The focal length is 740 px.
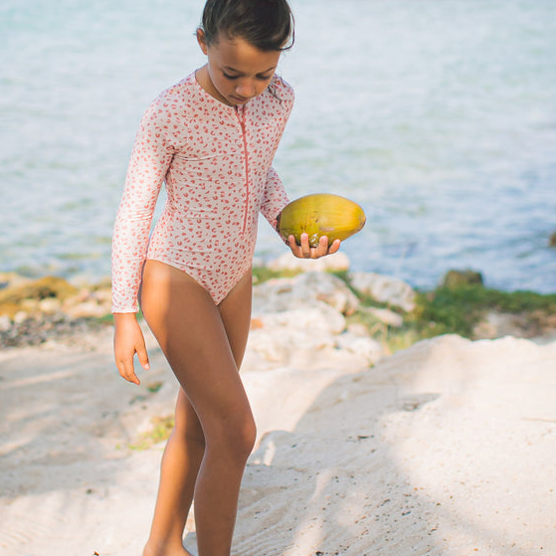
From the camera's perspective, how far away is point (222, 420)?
2.30 metres

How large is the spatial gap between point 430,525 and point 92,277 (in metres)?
7.18

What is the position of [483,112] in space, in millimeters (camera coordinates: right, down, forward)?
(4923, -3952, 17849)

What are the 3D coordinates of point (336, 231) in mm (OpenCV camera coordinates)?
(194, -155, 2455)

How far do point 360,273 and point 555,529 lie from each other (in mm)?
4842

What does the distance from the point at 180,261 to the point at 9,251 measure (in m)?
8.57

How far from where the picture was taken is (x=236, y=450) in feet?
7.66

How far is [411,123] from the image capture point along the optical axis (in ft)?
54.5

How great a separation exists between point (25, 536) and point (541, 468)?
2352mm

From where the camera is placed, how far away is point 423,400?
3.86m

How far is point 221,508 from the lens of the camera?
2.37 m

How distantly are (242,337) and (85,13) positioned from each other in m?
26.7

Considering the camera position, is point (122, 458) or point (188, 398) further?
point (122, 458)

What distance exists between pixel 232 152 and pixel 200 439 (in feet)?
3.46

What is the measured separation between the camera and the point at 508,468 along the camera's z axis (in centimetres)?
300

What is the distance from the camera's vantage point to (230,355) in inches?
92.0

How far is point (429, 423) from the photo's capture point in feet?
11.5

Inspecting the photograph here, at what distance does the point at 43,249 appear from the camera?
10.3 m

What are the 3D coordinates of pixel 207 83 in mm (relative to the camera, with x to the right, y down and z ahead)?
(-221, -608, 2296)

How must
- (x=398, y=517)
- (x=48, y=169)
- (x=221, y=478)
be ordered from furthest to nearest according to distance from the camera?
(x=48, y=169)
(x=398, y=517)
(x=221, y=478)

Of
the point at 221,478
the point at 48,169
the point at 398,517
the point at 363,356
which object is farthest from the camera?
the point at 48,169

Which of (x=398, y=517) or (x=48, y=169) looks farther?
(x=48, y=169)
